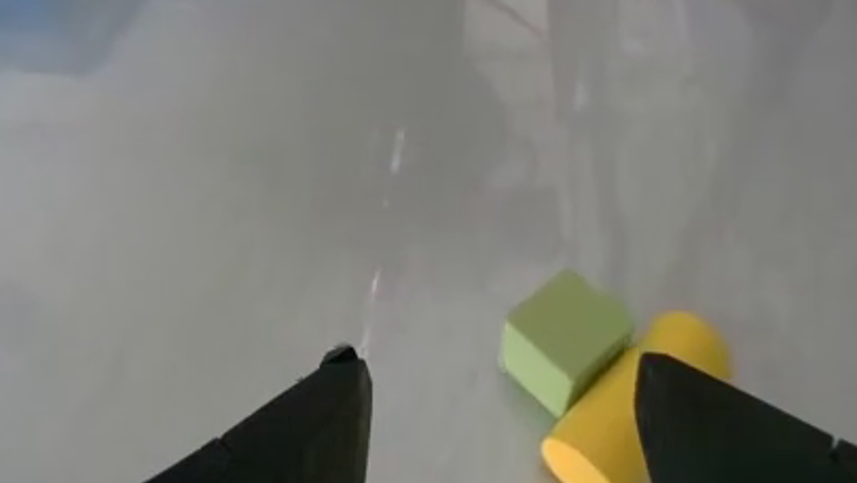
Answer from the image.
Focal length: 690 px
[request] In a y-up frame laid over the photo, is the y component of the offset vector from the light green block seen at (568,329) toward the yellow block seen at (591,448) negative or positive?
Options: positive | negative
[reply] negative
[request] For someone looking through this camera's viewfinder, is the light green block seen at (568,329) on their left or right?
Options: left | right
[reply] right
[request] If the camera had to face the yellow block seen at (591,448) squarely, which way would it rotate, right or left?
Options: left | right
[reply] right
